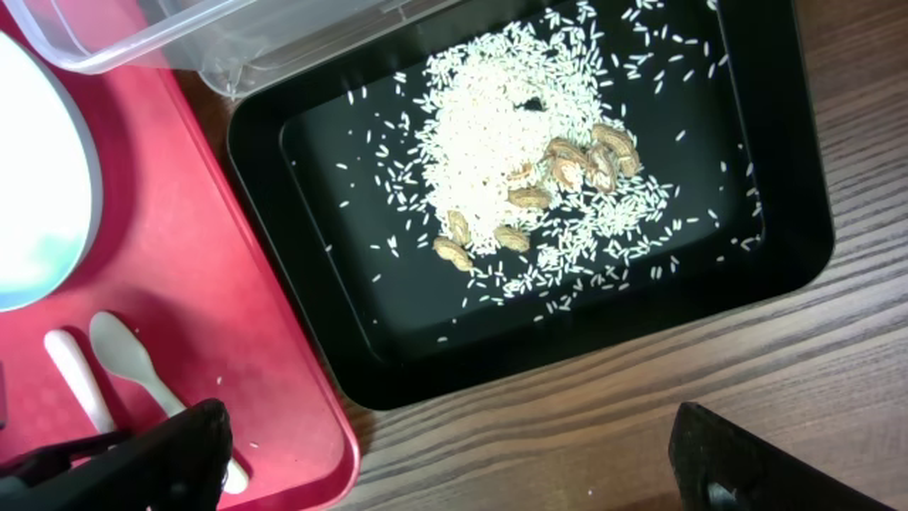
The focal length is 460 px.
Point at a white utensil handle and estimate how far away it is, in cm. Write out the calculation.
Location: (61, 347)
Opposite edges: (52, 330), (111, 430)
Size in the image = sqrt((111 - 52)^2 + (430 - 330)^2) = 116 px
Physical size ≈ 8.1 cm
Depth = focal length * physical size / size in the image = 460 * 8.1 / 116 = 32.1 cm
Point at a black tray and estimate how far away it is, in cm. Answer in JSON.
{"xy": [376, 325], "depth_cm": 29.4}
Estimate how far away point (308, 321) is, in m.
0.25
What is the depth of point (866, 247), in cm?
25.9
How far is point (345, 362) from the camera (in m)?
0.27
